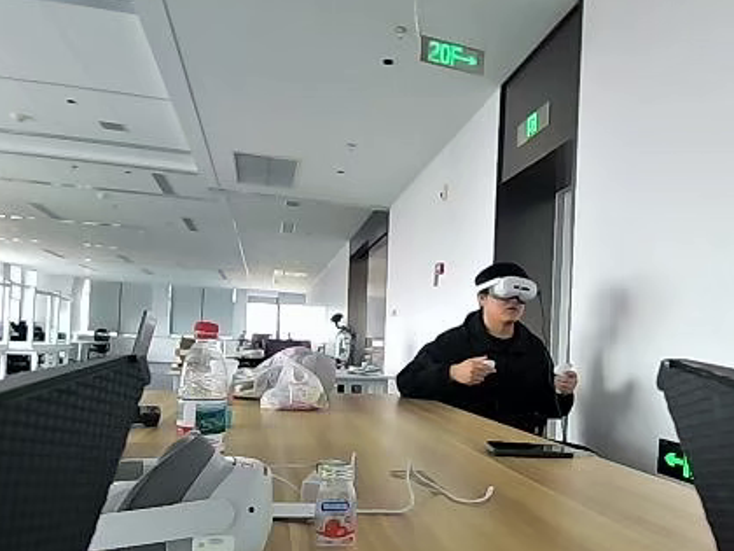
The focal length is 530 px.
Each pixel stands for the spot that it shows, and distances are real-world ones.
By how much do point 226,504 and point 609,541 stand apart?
15.26 inches

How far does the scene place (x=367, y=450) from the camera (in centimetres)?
92.5

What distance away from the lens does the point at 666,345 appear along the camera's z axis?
1.708 m

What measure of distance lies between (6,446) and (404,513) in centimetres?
59.3

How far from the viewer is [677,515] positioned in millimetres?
591

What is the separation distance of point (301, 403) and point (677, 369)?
4.662 ft

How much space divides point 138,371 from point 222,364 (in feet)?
2.123

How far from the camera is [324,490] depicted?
19.74 inches

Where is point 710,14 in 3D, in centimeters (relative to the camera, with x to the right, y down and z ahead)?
(107.3, -80.7, 167.9)

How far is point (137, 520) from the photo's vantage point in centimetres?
37.8

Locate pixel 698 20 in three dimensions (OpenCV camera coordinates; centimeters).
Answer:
(106.4, -81.3, 172.8)

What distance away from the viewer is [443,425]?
4.023ft

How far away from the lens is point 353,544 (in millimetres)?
490

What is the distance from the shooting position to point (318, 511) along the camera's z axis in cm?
49.7
